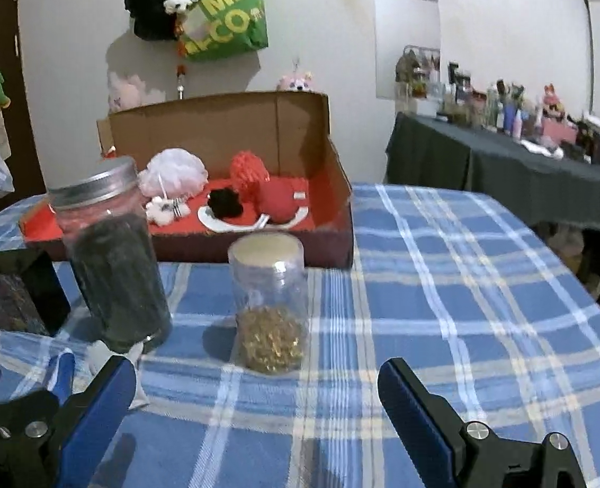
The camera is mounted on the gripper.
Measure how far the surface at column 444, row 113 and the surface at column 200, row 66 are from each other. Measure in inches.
It comes to 40.0 inches.
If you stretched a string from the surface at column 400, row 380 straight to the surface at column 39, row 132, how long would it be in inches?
Straight line: 77.7 inches.
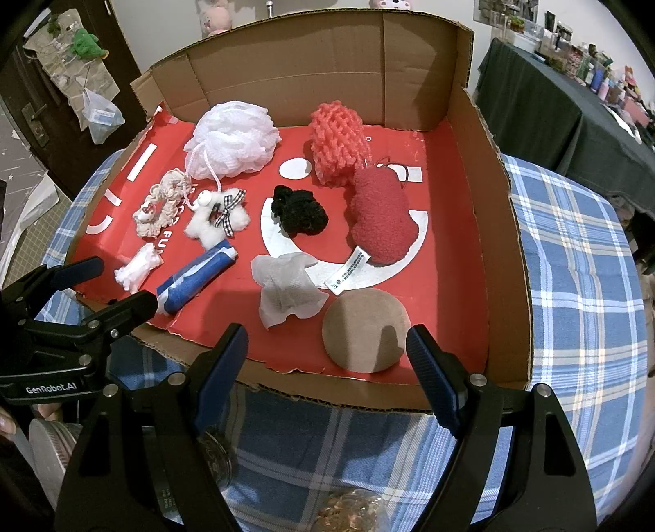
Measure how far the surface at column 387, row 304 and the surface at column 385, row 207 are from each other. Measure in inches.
It comes to 2.5 inches.
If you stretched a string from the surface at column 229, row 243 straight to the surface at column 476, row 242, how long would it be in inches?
Straight line: 7.3 inches.
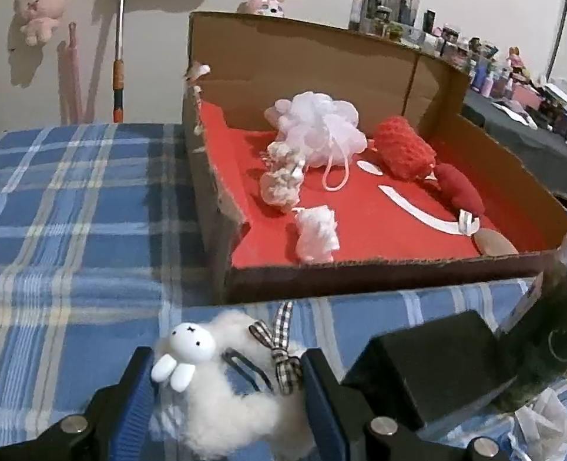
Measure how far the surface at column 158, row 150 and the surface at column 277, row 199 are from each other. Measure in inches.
It comes to 5.9 inches.
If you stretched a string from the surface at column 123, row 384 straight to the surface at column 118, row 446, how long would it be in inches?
Straight line: 0.9 inches.
